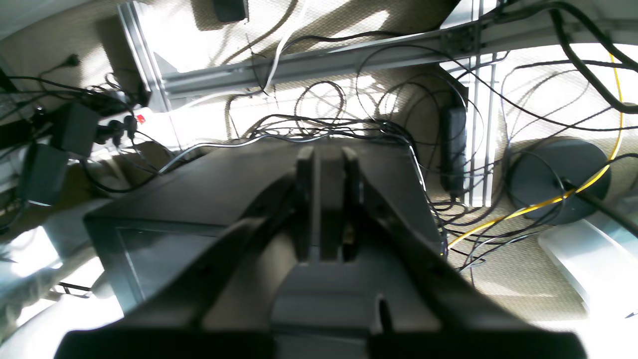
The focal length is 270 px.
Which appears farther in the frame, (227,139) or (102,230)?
(227,139)

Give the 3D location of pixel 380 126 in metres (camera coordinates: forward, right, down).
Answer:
(0.713, 0.147, -0.147)

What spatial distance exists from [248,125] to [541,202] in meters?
0.808

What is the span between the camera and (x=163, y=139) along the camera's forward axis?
0.776 m

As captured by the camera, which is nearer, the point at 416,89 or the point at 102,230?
the point at 102,230

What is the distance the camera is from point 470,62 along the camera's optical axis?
58.5 centimetres

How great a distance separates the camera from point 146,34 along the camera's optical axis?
2.208 feet

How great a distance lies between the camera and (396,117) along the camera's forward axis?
27.54 inches

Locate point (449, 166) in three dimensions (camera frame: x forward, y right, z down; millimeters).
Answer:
(667, 309, -38)

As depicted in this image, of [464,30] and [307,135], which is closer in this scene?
[464,30]

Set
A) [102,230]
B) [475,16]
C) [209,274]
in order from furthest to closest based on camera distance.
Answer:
[475,16] → [102,230] → [209,274]

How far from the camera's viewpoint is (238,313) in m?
0.064

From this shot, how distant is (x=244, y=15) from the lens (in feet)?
1.965

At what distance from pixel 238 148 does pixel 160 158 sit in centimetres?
26.8

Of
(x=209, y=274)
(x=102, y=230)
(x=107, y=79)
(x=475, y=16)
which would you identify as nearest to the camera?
(x=209, y=274)

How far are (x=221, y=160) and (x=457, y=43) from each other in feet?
1.831

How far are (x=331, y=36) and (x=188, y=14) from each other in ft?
1.208

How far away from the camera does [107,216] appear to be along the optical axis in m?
0.363

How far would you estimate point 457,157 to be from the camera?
655 mm

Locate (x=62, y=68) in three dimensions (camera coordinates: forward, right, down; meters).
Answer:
(0.784, -0.772, -0.337)

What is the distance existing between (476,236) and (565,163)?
272mm

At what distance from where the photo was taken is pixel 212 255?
0.222 ft

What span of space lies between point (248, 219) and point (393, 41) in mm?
638
